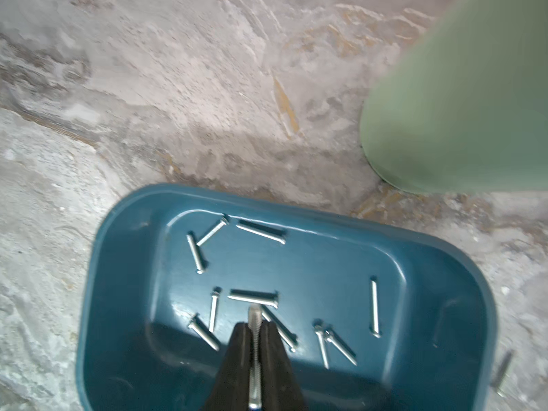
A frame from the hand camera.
Could you tell me how far apart the spot at [370, 61] and the spot at [364, 359] really are (centimeters)? -> 23.9 centimetres
Could you tell me how far apart the spot at [415, 337] and the spot at [421, 169] really are (centimeters)? -> 12.9 centimetres
Could you tell me how far apart the spot at [383, 74] and the spot at [168, 164] really are (centimeters)? -> 20.2 centimetres
Tell me if the spot at [421, 169] is beyond 30 centimetres from the camera. Write 1 for yes and 0 for no. -> 0
Tell me the distance from the viewpoint to the spot at [415, 337]. I need it in centimeters. -> 19.5 centimetres
